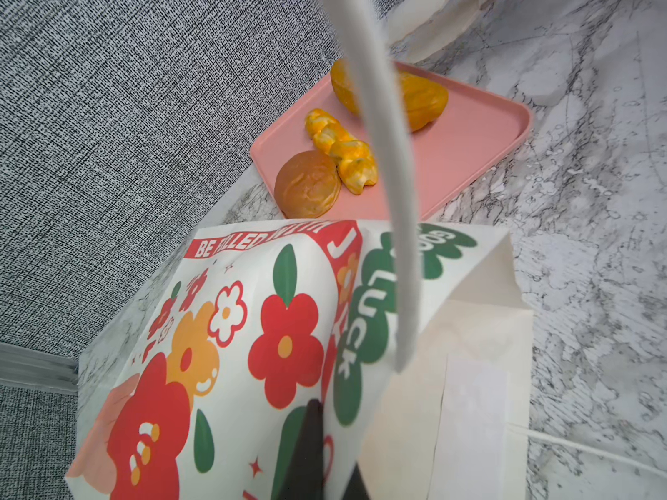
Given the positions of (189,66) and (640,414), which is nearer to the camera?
(640,414)

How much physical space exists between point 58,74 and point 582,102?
0.626 metres

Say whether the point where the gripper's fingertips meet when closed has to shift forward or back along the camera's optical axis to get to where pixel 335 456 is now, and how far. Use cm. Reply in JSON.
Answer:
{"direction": "back", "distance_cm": 2.9}

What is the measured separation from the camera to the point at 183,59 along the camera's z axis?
447 mm

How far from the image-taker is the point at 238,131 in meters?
0.535

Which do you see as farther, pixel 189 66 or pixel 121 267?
pixel 121 267

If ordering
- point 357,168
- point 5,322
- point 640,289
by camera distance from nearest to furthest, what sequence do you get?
1. point 640,289
2. point 357,168
3. point 5,322

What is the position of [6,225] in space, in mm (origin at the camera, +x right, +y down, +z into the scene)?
(-486, -34, 394)

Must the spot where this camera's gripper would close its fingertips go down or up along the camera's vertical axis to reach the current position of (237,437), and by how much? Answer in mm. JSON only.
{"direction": "down", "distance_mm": 25}

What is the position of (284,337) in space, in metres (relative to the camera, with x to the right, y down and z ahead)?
(-0.023, 0.038, 0.128)

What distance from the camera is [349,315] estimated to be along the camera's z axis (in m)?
0.093

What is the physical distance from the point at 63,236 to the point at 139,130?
206 millimetres

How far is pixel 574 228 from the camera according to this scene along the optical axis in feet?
0.755

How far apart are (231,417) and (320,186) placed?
0.884ft

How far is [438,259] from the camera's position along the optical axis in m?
0.092

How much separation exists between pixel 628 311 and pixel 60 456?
28.30 inches

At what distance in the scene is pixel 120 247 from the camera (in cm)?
49.4

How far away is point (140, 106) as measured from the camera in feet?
1.436

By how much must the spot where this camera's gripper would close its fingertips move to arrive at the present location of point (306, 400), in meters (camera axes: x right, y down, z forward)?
(-0.007, 0.005, 0.021)

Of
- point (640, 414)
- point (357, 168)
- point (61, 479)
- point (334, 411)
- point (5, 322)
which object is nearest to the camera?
point (334, 411)

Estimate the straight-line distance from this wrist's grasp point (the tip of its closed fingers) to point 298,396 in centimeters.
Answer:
2.6

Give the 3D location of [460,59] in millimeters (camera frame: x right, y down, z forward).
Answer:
(171, -241, 394)

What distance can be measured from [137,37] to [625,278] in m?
0.614

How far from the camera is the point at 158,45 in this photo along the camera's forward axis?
42.3cm

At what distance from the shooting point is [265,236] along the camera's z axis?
0.168m

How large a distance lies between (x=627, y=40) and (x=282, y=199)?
385 millimetres

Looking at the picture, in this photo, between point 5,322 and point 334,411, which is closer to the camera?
point 334,411
